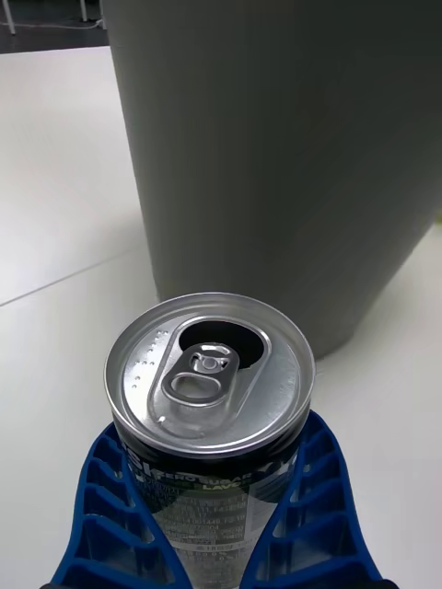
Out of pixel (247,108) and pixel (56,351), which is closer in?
Pixel (247,108).

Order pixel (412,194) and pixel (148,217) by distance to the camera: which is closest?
Pixel (412,194).

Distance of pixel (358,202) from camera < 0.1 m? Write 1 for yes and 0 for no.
0

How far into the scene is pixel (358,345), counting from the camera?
0.250 m.

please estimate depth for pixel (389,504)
0.179 m.

